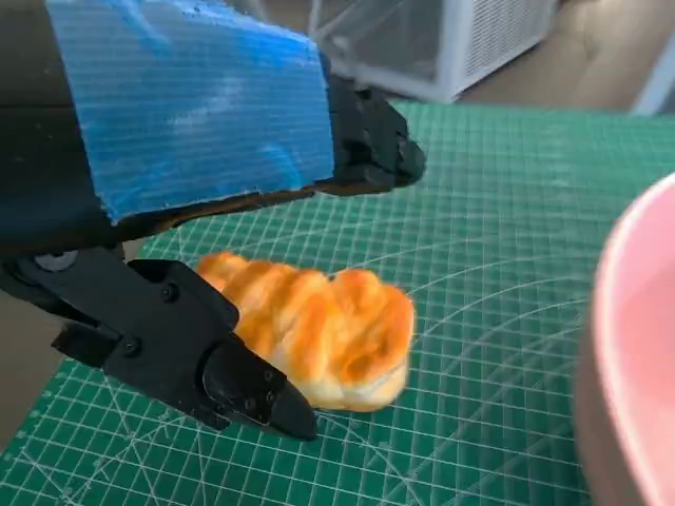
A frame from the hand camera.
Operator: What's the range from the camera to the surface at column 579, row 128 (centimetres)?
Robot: 31.5
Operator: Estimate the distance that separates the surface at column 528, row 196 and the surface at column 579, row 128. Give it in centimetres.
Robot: 9.3
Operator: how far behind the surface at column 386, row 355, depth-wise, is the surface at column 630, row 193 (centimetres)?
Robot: 10.4
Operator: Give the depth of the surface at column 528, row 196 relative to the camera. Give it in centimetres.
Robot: 27.4
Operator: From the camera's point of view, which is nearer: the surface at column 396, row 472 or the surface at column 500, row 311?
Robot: surface at column 396, row 472
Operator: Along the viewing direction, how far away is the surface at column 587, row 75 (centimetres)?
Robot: 138.6
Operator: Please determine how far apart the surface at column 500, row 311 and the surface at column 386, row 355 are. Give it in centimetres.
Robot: 8.9
